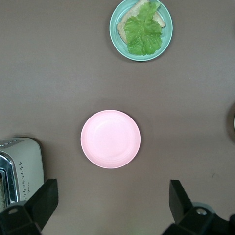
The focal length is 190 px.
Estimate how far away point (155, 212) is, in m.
0.692
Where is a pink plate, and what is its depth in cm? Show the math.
Position in the image: (111, 138)
Endpoints: (80, 139), (140, 139)
Span in pixels = 140 - 80 = 60 px
Actual span ≈ 20.4 cm
Depth = focal length * actual span / span in pixels = 190 * 20.4 / 60 = 64.6 cm
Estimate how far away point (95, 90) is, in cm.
63.7
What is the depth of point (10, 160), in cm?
49.6
